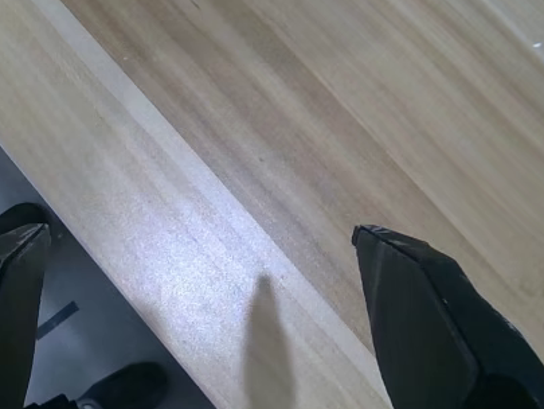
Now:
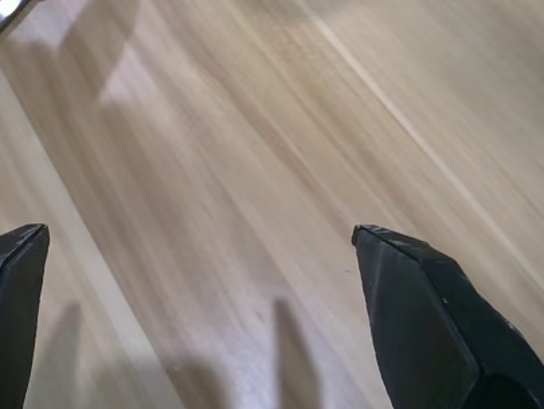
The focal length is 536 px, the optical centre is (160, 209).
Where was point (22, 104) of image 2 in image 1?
out of view
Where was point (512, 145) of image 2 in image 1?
out of view
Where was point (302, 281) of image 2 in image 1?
out of view
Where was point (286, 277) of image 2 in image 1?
out of view
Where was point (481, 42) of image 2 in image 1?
out of view
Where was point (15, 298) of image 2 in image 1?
on the gripper
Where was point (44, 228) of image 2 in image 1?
on the gripper
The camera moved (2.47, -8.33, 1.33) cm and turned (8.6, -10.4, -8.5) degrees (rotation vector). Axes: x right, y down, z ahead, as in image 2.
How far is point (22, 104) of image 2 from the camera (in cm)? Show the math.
Same point in image 1: out of view, so can't triangulate
Estimated depth ~ 24.3 cm
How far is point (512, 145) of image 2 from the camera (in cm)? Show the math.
Same point in image 1: out of view, so can't triangulate
Estimated depth ~ 21.5 cm
